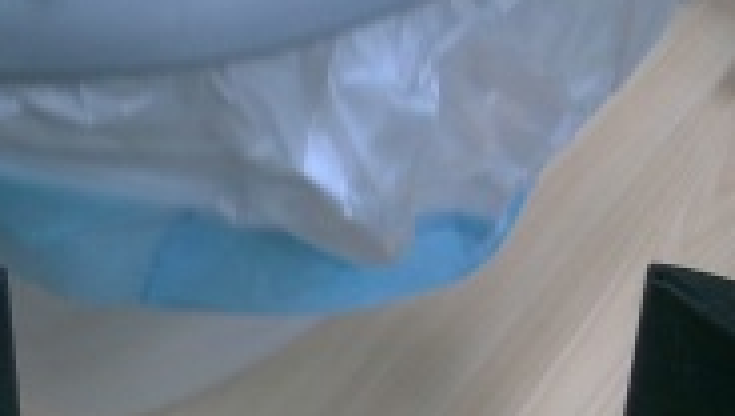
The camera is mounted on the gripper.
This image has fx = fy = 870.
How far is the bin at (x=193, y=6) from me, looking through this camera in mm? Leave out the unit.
119
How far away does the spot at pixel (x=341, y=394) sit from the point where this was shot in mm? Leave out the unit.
358
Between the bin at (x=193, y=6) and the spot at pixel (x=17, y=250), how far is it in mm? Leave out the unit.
55
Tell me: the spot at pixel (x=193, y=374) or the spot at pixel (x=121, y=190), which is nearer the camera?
spot at pixel (x=121, y=190)
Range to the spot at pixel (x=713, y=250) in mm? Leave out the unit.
439
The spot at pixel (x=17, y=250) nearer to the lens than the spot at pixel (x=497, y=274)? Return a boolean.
true
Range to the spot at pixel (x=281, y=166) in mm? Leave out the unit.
139
